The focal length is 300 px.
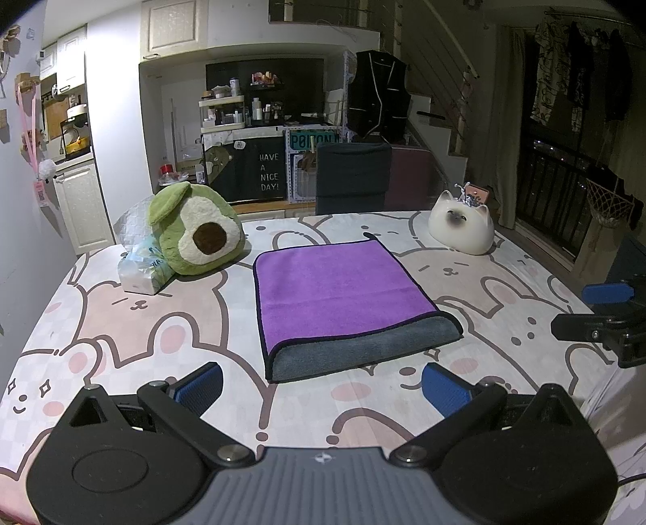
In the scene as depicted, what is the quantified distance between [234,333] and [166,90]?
8.105ft

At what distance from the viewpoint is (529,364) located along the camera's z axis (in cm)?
39.0

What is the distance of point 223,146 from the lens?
1.943 metres

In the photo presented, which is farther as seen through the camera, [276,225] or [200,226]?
[276,225]

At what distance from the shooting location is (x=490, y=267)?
0.620m

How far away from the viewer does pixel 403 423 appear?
0.327 m

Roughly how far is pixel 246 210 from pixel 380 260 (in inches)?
72.08

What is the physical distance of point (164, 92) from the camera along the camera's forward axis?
5.918 ft

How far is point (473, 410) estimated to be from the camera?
0.249ft

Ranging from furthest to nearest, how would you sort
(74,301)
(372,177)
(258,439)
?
(372,177), (74,301), (258,439)

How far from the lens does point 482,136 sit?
2500mm

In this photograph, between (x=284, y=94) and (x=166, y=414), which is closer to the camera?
(x=166, y=414)

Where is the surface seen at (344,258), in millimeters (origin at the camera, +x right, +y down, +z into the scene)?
(47, -74, 618)

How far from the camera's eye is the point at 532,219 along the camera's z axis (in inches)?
99.87

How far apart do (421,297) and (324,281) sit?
0.179m

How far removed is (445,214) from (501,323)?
0.316 m

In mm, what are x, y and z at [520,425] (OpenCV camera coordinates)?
(53, 35, 63)

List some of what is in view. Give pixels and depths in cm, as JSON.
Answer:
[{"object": "tabletop", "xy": [133, 322], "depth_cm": 44.9}, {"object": "towel", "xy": [342, 299], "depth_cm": 50.9}]
